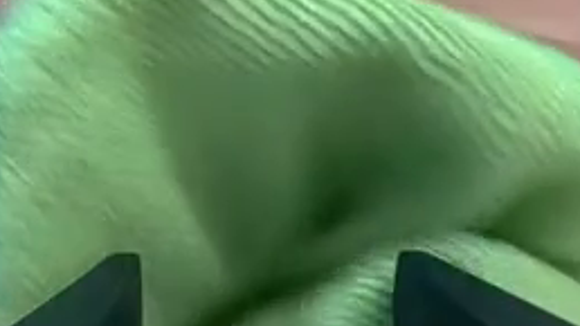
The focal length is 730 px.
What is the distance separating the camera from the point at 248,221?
0.385ft

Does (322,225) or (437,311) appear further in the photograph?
(322,225)

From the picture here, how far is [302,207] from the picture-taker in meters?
0.118

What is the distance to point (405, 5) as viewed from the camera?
104 mm

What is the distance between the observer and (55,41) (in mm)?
94

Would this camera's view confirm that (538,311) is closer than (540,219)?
Yes

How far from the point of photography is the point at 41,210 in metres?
0.096

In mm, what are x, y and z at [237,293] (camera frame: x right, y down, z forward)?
(-9, 22, 123)

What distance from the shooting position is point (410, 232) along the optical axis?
0.117m

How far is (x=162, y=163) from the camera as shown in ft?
0.354

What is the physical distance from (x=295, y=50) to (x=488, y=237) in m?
0.044

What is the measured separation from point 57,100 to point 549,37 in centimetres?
17.3

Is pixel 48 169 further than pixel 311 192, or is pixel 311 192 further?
pixel 311 192

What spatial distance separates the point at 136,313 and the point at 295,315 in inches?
1.24

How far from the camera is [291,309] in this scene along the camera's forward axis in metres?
0.118

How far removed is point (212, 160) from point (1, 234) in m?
0.033

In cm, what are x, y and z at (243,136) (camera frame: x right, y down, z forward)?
(-0.7, -0.4, 10.9)

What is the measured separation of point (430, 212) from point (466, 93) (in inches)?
0.78

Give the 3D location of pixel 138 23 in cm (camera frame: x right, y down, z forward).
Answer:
(-2.1, -1.9, 9.9)

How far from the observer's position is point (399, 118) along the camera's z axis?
108 millimetres
